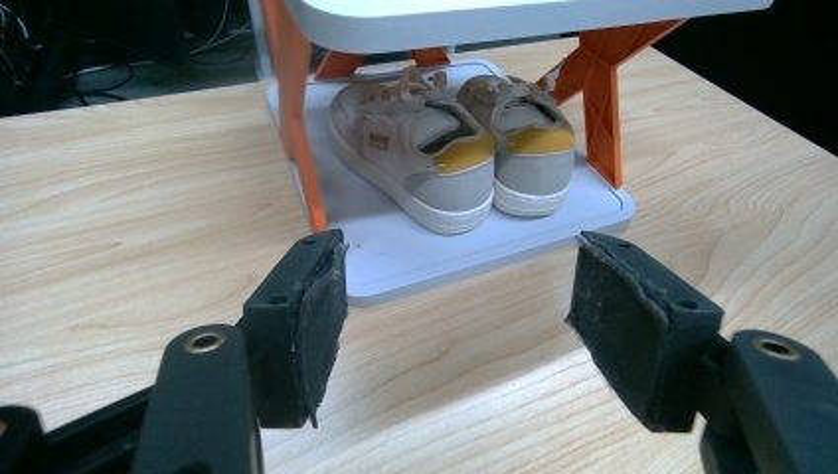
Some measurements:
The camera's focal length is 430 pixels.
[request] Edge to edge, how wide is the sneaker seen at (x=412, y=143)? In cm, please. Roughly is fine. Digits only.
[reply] 8
